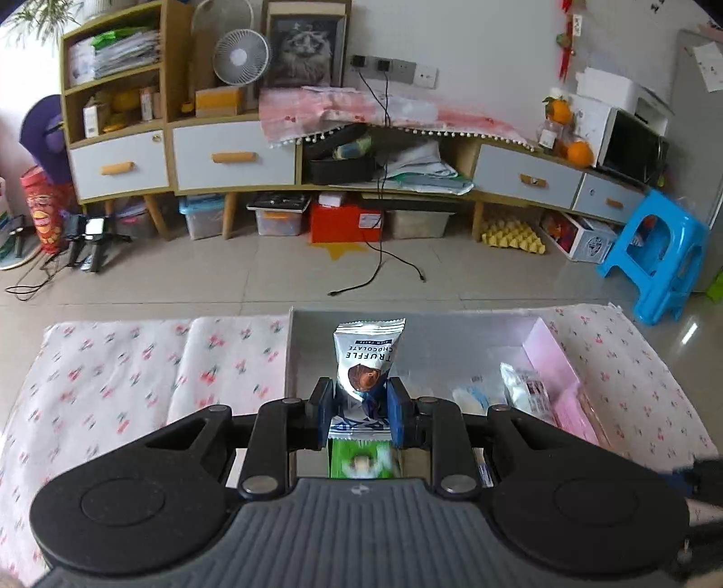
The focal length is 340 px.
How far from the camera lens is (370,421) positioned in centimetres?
14.1

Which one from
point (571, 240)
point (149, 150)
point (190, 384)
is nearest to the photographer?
point (190, 384)

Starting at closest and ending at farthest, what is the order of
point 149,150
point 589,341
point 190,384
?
point 190,384 → point 589,341 → point 149,150

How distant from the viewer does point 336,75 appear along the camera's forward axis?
922mm

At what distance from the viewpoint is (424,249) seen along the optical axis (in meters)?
1.09

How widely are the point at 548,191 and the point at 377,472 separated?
3.943 ft

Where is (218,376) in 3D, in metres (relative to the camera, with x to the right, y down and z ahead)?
(-0.118, 0.059, 0.266)

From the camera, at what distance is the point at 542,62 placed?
35.93 inches

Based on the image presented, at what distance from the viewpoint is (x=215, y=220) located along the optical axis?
3.269ft

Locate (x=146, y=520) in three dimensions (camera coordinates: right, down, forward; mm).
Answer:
(-38, 38, 43)

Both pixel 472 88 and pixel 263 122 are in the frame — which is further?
pixel 472 88

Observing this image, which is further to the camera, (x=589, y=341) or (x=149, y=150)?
(x=149, y=150)

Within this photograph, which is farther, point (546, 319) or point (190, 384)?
point (546, 319)

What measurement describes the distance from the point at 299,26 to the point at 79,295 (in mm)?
1083

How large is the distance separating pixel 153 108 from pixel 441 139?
97.3 cm

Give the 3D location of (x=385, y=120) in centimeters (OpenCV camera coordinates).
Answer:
(7.6, -51.9, 82.8)

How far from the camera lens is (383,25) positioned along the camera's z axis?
2.725 feet

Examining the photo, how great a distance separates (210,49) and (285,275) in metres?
0.74

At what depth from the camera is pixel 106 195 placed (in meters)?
0.81

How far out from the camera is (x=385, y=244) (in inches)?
42.90

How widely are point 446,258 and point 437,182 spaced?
9.93 inches

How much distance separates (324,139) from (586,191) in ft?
3.26

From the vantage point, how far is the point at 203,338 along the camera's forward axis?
0.29m
